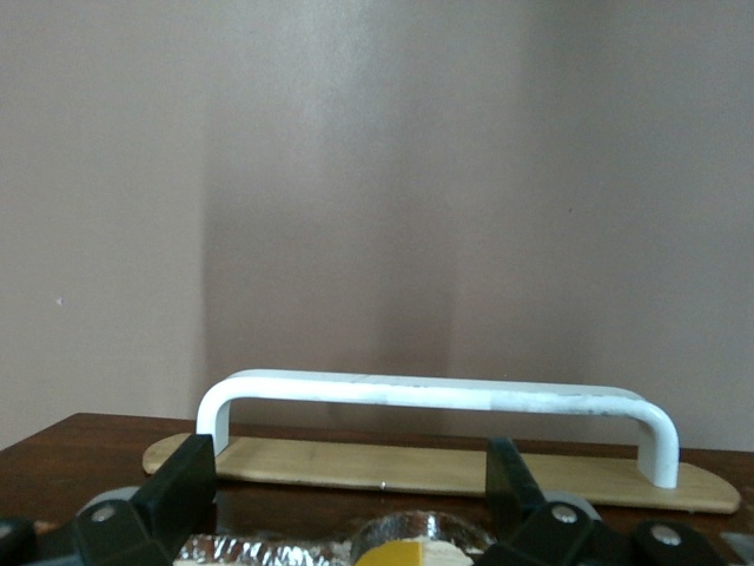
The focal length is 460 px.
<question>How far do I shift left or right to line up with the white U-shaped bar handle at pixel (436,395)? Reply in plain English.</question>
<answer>Close to 32 mm to the right.</answer>
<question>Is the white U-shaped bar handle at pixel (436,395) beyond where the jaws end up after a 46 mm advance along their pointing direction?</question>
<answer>no</answer>
